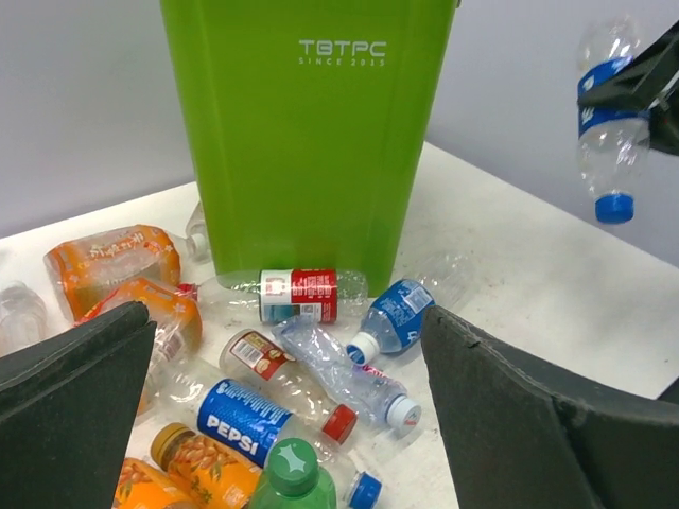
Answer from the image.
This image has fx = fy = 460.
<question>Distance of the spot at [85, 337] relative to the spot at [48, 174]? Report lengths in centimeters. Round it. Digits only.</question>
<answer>69</answer>
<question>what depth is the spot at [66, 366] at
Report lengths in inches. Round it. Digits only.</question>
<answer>4</answer>
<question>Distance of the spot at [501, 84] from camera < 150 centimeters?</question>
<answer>Yes</answer>
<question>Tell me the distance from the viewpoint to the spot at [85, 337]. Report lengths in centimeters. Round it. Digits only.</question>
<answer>10</answer>
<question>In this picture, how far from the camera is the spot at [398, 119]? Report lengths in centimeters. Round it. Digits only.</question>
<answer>45</answer>
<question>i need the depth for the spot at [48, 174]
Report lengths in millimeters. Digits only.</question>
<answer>658</answer>
